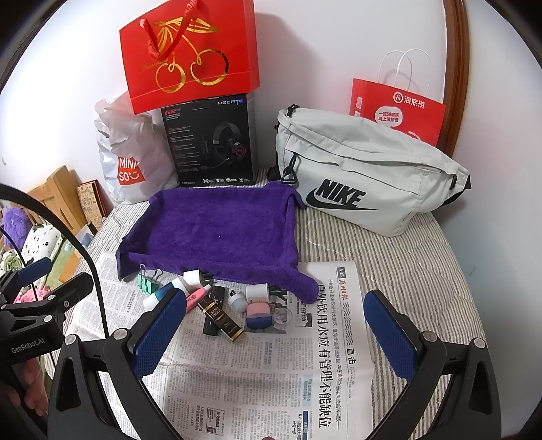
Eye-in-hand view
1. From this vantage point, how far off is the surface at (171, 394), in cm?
18.7 cm
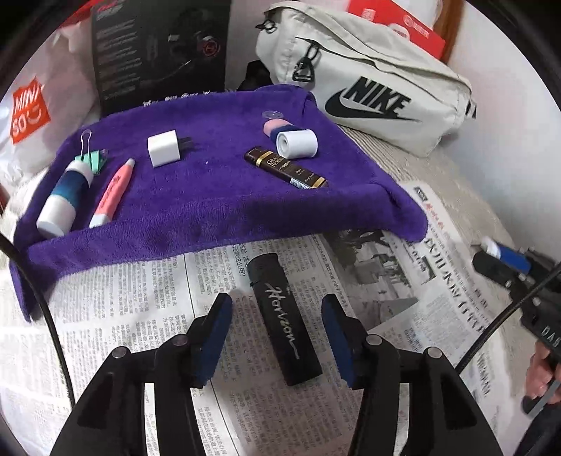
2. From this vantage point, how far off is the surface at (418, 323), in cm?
12.9 cm
